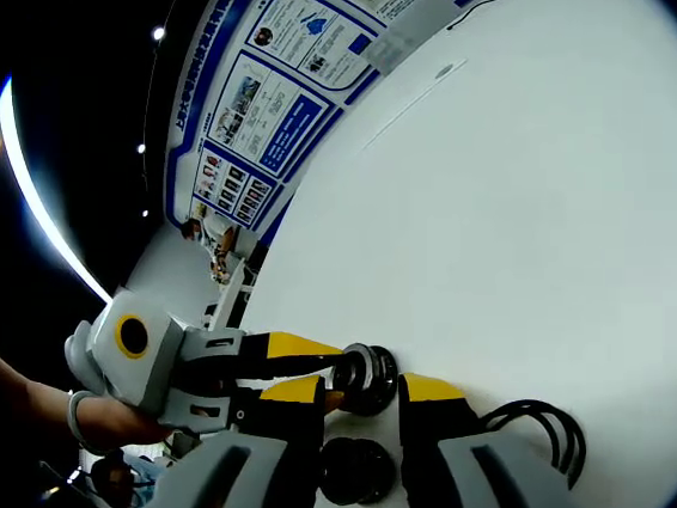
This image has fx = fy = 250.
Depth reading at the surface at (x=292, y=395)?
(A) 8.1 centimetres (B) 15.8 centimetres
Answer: (A) 8.1 centimetres
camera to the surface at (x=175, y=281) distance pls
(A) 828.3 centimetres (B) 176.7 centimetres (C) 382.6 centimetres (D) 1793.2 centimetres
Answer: (C) 382.6 centimetres
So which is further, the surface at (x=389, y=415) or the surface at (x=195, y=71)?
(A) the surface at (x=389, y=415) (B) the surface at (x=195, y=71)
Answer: (B) the surface at (x=195, y=71)
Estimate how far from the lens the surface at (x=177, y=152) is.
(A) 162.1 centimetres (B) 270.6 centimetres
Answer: (B) 270.6 centimetres
